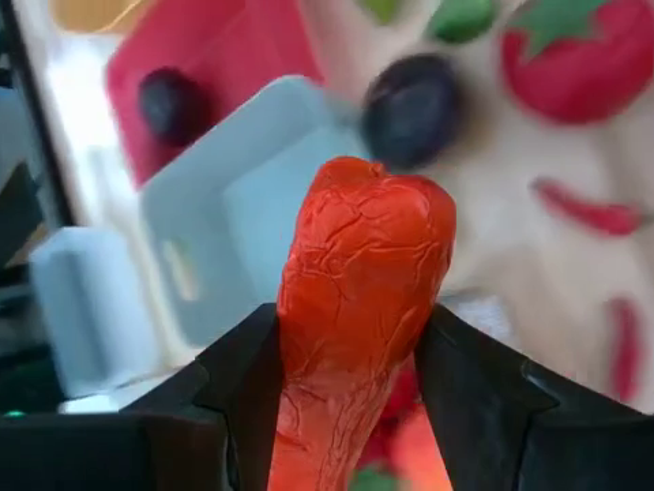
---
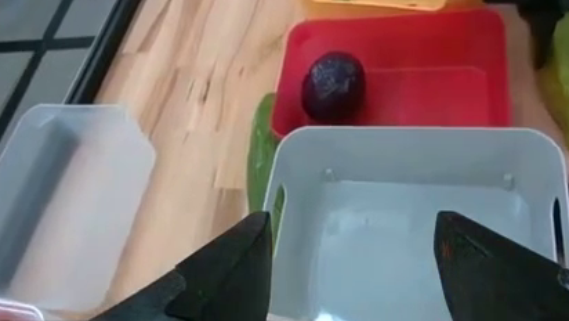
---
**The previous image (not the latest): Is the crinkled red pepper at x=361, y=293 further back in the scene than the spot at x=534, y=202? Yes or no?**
no

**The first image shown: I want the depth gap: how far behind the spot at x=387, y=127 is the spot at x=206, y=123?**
The spot at x=206, y=123 is 5.6in farther back.

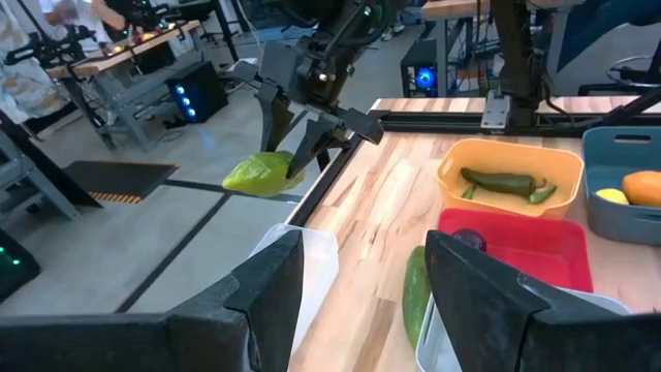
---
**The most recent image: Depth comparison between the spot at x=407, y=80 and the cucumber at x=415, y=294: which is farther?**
The spot at x=407, y=80.

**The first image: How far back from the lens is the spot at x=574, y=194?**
Its depth is about 9.8in.

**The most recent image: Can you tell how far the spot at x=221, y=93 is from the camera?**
Somewhere near 142.5in.

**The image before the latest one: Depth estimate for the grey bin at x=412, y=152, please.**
About 13.1in from the camera.

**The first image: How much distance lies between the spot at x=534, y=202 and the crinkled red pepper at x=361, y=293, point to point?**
Approximately 8.3in.

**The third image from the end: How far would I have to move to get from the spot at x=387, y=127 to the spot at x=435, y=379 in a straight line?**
roughly 7.3in

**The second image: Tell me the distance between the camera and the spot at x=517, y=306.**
2.7in or so.

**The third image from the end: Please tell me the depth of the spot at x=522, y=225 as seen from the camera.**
It's 10.5in away.

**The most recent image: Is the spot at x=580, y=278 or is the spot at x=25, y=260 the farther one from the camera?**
The spot at x=25, y=260, I'd say.

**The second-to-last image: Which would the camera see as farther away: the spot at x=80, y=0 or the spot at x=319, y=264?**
The spot at x=80, y=0, it's more distant.

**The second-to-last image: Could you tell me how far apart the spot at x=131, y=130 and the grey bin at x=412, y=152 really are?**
About 10.3in, straight-line.

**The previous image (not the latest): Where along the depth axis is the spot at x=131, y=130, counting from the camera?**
17.0in, roughly.

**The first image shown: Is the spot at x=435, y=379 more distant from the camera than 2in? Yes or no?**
yes

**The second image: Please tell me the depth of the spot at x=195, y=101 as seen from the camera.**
19.5in, roughly.

